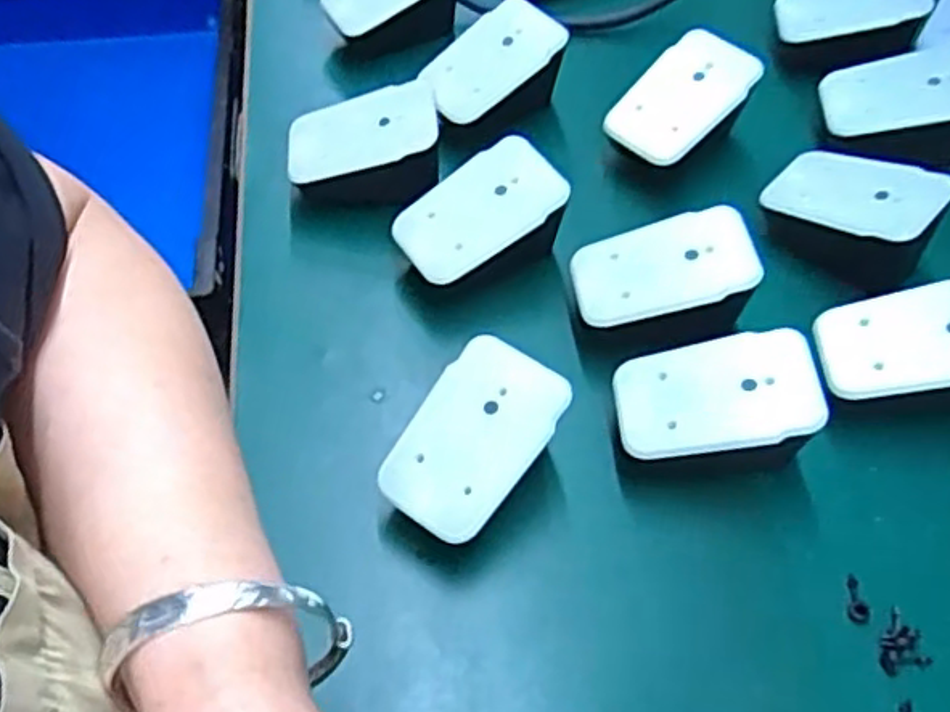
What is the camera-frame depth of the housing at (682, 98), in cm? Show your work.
Edge pixels: (734, 45), (630, 157)
True span across the view ≈ 7.0 cm
Span in the image = sqrt((734 - 630)^2 + (157 - 45)^2) = 153 px
Focal length ≈ 910 px
Distance from the camera = focal length * true span / span in the image = 910 * 7.0 / 153 = 41.6 cm
